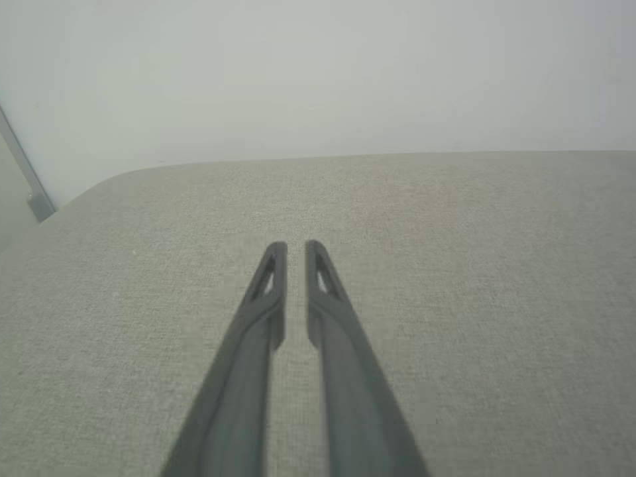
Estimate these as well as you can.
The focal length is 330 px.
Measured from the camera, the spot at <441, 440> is 18 cm away.
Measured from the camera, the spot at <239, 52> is 58 cm away.
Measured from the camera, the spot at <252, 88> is 62 cm away.
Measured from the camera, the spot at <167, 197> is 41 cm away.
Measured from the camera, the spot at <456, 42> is 56 cm away.
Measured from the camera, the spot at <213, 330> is 23 cm away.
